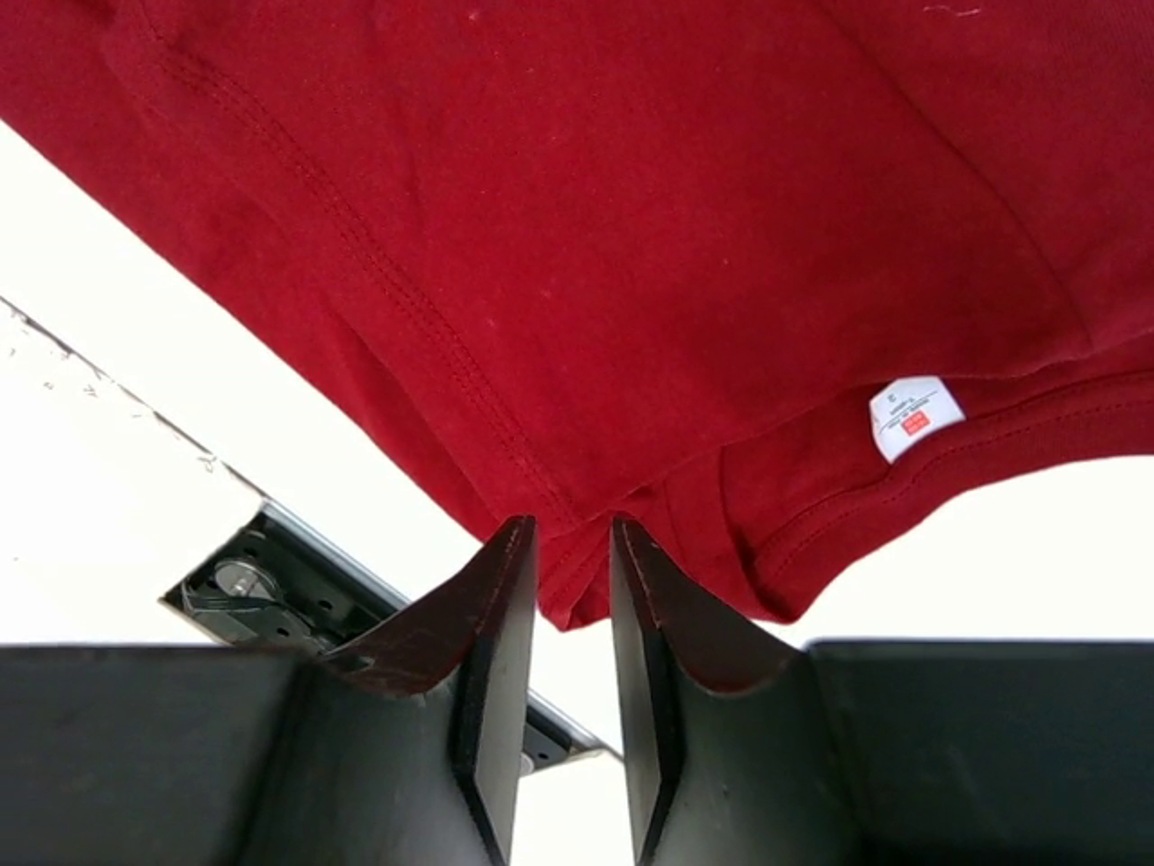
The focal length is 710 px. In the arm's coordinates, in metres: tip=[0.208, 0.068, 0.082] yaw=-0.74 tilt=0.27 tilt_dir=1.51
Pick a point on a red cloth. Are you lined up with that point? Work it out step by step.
Red cloth: pixel (610, 257)
Spot straight below the gripper: (616, 350)
Gap right in the image ≈ -0.002 m
Gap up in the image ≈ 0.029 m
Image right, in the arm's axes = (cos(yaw), sin(yaw)) = (cos(-0.74), sin(-0.74)) = (0.738, -0.674)
Image up, in the arm's axes = (-sin(yaw), cos(yaw)) = (0.674, 0.738)
Move = gap right × image right + gap up × image up = -0.002 × (0.738, -0.674) + 0.029 × (0.674, 0.738) = (0.018, 0.023) m
Target = tip + move = (0.208, 0.068) + (0.018, 0.023) = (0.226, 0.091) m
Length of the move = √(0.018² + 0.023²) = 0.029 m
Lined up (within 0.02 m)? 0.029 ≥ 0.02, so no
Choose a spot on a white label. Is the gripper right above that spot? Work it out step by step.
White label: pixel (915, 406)
Spot straight below the gripper: (616, 350)
Gap right in the image ≈ 0.087 m
Gap up in the image ≈ -0.012 m
Image right, in the arm's axes = (cos(yaw), sin(yaw)) = (cos(-0.74), sin(-0.74)) = (0.738, -0.674)
Image up, in the arm's axes = (-sin(yaw), cos(yaw)) = (0.674, 0.738)
Move = gap right × image right + gap up × image up = 0.087 × (0.738, -0.674) + (-0.012) × (0.674, 0.738) = (0.056, -0.067) m
Target = tip + move = (0.208, 0.068) + (0.056, -0.067) = (0.264, 0.001) m
Length of the move = √(0.056² + (-0.067)²) = 0.087 m
Lined up (within 0.02 m)? 0.087 ≥ 0.02, so no
